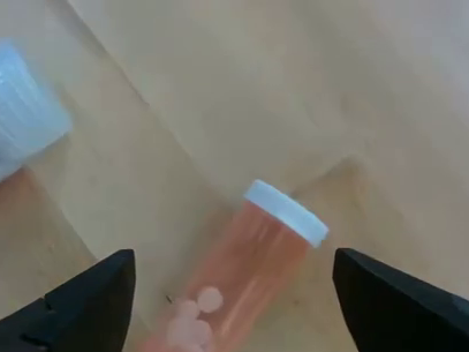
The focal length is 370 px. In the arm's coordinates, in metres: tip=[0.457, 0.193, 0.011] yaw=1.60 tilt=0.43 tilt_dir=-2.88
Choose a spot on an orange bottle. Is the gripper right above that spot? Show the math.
Orange bottle: pixel (228, 292)
Where the gripper would land: (244, 267)
Offset right in the picture ≈ -0.005 m
Offset up in the picture ≈ -0.008 m
Picture right, in the arm's axes = (cos(yaw), sin(yaw)) = (cos(1.60), sin(1.60)) = (-0.029, 1.000)
Picture up, in the arm's axes = (-sin(yaw), cos(yaw)) = (-1.000, -0.029)
Move = offset right × picture right + offset up × picture up = -0.005 × (-0.029, 1.000) + (-0.008) × (-1.000, -0.029) = (0.008, -0.005) m
Goal = tip + move = (0.457, 0.193) + (0.008, -0.005) = (0.465, 0.188) m
Length of the move = √(0.008² + (-0.005)²) = 0.009 m
Lined up (within 0.02 m)? 0.009 < 0.02, so yes
